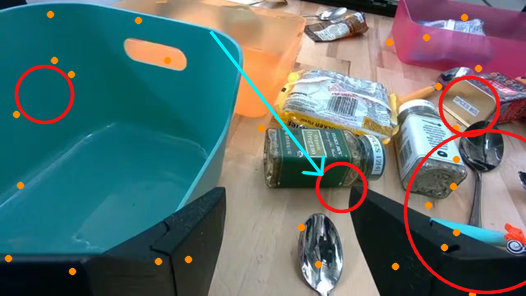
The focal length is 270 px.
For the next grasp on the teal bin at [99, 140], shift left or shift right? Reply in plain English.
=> The teal bin at [99, 140] lies to the gripper's left.
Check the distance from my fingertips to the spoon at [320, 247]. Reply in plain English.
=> The gap from the gripper tips to the spoon at [320, 247] is around 4.4 inches.
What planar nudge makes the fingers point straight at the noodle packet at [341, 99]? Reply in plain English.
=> The lateral and vertical move bringing the gripper in line with the noodle packet at [341, 99] is 2.9 inches to the right and 0.3 inches up.
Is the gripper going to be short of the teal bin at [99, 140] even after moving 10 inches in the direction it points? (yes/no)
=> No.
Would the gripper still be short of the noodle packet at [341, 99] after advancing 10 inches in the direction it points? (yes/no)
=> No.
